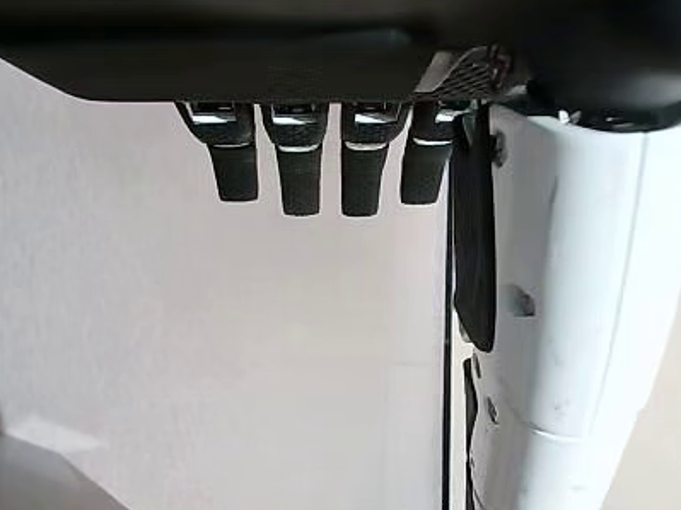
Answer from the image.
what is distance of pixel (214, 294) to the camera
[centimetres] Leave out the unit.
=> 98.7
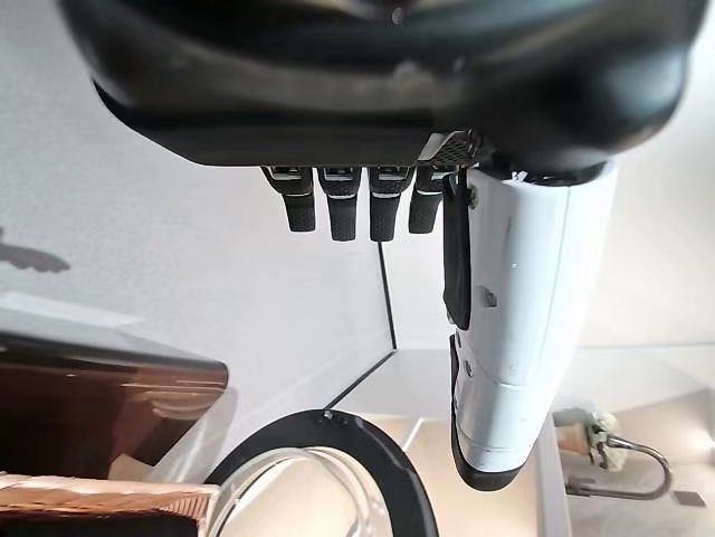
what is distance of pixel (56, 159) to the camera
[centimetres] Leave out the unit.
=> 66.8
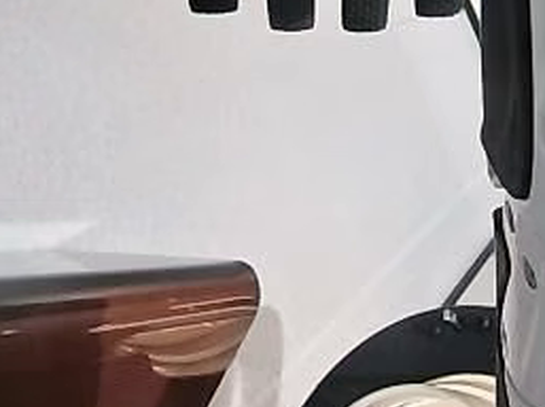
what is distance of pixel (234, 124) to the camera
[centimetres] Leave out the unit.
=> 107.6
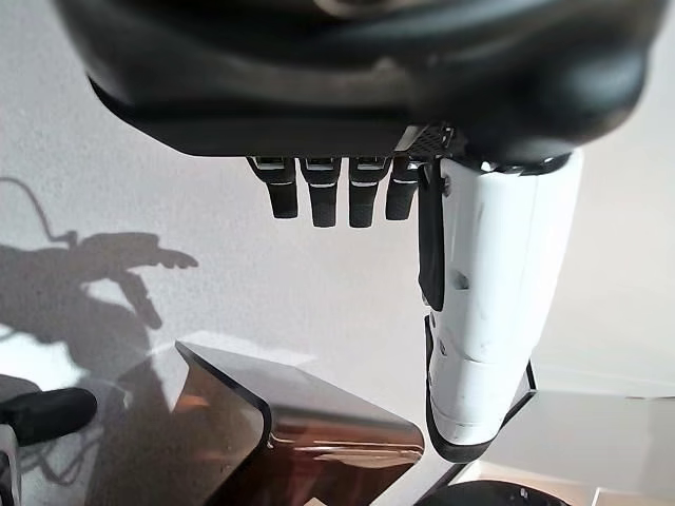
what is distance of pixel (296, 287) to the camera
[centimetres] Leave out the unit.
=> 83.3
